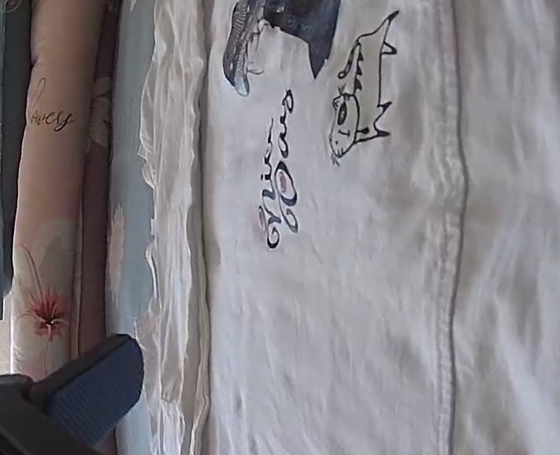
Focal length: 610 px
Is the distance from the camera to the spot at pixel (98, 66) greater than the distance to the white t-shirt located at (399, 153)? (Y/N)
Y
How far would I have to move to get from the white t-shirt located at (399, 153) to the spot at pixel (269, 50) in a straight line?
131 millimetres
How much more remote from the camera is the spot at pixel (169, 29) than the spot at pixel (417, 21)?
332 millimetres
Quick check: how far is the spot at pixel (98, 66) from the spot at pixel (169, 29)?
582 millimetres
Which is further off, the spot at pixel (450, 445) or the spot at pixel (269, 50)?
The spot at pixel (269, 50)
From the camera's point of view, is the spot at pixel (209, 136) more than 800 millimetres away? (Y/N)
N
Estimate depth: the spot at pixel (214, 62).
389 millimetres
